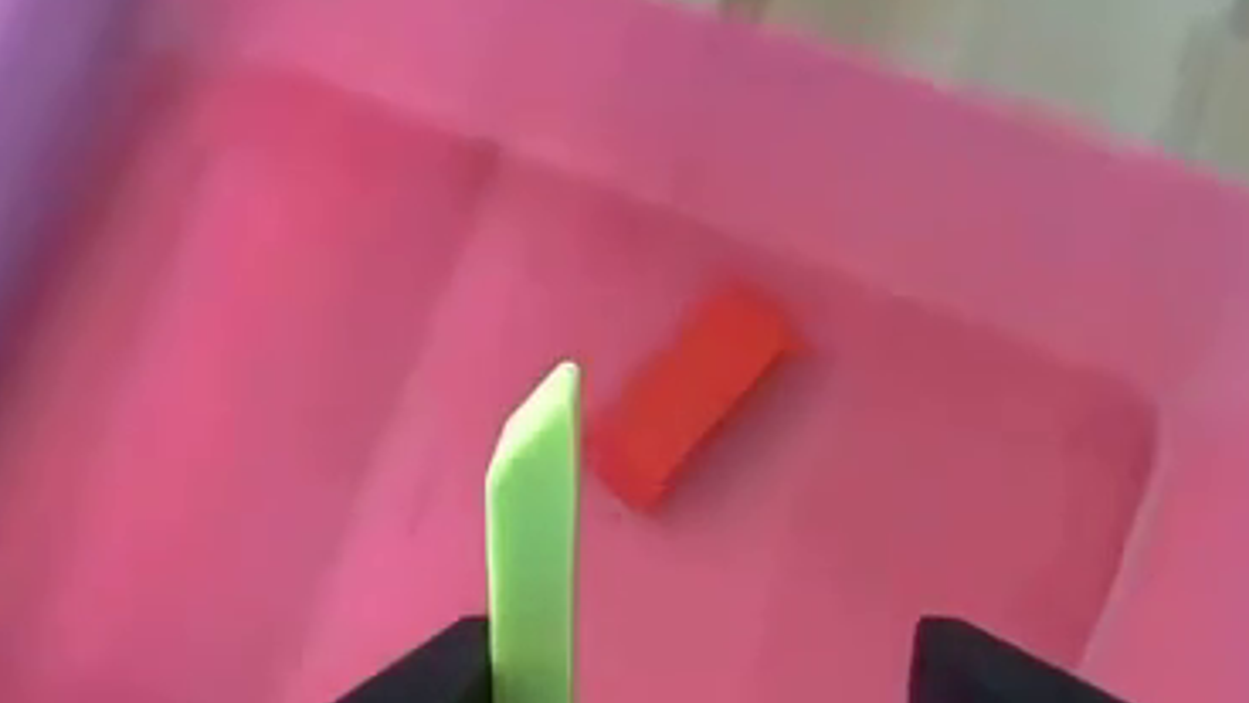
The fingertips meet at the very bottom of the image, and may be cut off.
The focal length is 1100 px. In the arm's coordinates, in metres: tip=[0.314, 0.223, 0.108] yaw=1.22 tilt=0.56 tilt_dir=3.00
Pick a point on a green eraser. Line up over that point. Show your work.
Green eraser: at (531, 643)
Where the gripper would land: (756, 687)
Offset right in the image: about -0.017 m
Offset up in the image: about 0.002 m
Image right, in the arm's axes = (cos(yaw), sin(yaw)) = (cos(1.22), sin(1.22)) = (0.344, 0.939)
Image up, in the arm's axes = (-sin(yaw), cos(yaw)) = (-0.939, 0.344)
Move = offset right * image right + offset up * image up = -0.017 * (0.344, 0.939) + 0.002 * (-0.939, 0.344) = (-0.008, -0.015) m
Goal = tip + move = (0.314, 0.223) + (-0.008, -0.015) = (0.306, 0.208) m
Distance to move = sqrt((-0.008)^2 + (-0.015)^2) = 0.017 m
Lined up before moving (within 0.02 m)? 0.017 < 0.02, so yes
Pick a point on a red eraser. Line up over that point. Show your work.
Red eraser: at (683, 399)
Where the gripper would land: (756, 687)
Offset right in the image: about -0.014 m
Offset up in the image: about 0.058 m
Image right, in the arm's axes = (cos(yaw), sin(yaw)) = (cos(1.22), sin(1.22)) = (0.344, 0.939)
Image up, in the arm's axes = (-sin(yaw), cos(yaw)) = (-0.939, 0.344)
Move = offset right * image right + offset up * image up = -0.014 * (0.344, 0.939) + 0.058 * (-0.939, 0.344) = (-0.059, 0.007) m
Goal = tip + move = (0.314, 0.223) + (-0.059, 0.007) = (0.255, 0.230) m
Distance to move = sqrt((-0.059)^2 + 0.007^2) = 0.059 m
Lined up before moving (within 0.02 m)? 0.059 >= 0.02, so no
